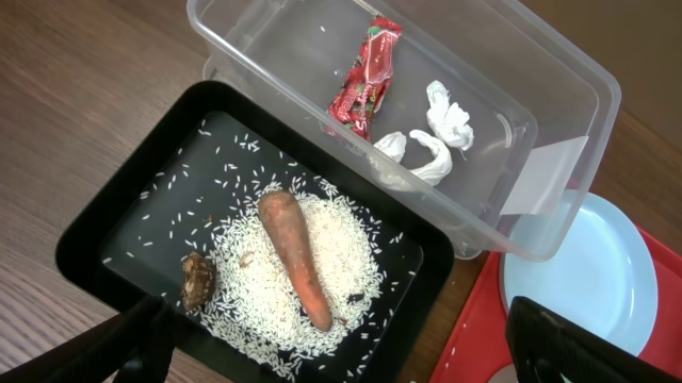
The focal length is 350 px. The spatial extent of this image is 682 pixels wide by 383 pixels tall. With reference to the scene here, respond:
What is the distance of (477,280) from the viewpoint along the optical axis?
343 mm

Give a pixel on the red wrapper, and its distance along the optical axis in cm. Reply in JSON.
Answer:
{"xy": [366, 75], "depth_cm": 33.7}

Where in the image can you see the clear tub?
[554,106]

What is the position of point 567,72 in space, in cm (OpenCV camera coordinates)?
(20.1, -10.7, 30.4)

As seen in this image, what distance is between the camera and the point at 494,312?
34.3 centimetres

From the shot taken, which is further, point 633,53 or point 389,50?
point 633,53

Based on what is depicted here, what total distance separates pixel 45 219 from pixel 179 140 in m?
0.125

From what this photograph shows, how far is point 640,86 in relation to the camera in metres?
0.437

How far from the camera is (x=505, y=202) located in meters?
0.333

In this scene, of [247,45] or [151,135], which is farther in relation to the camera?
[247,45]

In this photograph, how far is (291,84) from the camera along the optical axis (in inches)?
13.48

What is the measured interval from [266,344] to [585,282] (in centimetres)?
33.4

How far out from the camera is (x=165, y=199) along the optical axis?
30.2 centimetres

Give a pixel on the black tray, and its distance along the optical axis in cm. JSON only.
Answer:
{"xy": [107, 213], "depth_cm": 27.4}

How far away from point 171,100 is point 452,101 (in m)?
0.283

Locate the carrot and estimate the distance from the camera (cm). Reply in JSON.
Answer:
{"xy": [293, 255], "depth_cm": 28.7}

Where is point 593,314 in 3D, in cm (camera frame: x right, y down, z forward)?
(26.5, 12.8, 36.0)

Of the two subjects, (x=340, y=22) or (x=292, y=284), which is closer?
(x=292, y=284)

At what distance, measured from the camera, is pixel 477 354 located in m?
0.332

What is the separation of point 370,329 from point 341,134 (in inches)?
7.23

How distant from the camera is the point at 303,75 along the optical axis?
13.66 inches
